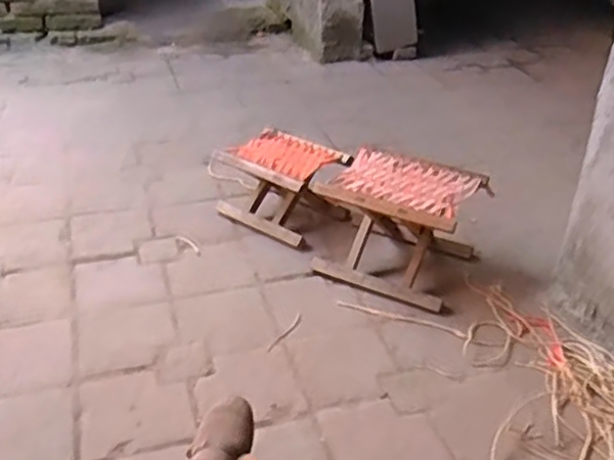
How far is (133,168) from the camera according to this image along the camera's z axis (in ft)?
6.778

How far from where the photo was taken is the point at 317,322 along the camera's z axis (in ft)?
4.887

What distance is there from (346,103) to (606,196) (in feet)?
4.574

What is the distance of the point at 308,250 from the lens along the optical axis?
1.701m

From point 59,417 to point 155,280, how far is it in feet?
1.412

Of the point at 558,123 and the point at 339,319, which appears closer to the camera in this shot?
the point at 339,319

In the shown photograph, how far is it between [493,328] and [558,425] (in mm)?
285

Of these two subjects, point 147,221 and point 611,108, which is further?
point 147,221

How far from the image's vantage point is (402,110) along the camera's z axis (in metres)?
2.706

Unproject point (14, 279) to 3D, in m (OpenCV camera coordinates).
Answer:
(-0.685, 0.116, 1.618)

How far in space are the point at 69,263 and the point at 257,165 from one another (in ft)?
1.688

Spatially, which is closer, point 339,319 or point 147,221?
point 339,319

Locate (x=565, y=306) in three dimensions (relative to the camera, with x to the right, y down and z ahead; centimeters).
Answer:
(59.7, 17.6, 157.0)

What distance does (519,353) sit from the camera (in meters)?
1.432

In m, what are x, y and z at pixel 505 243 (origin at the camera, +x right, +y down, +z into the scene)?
(0.518, 0.036, 1.779)

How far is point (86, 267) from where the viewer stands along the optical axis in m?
1.654

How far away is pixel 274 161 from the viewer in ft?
5.695

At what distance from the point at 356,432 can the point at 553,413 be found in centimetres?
36.8

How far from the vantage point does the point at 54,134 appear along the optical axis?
2.279 meters

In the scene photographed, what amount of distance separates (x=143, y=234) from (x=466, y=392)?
905 millimetres

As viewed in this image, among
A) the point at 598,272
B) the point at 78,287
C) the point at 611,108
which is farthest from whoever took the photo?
the point at 78,287

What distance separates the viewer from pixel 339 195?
1.497 m

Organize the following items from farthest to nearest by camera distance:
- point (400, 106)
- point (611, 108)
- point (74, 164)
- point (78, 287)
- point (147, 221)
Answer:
point (400, 106)
point (74, 164)
point (147, 221)
point (78, 287)
point (611, 108)
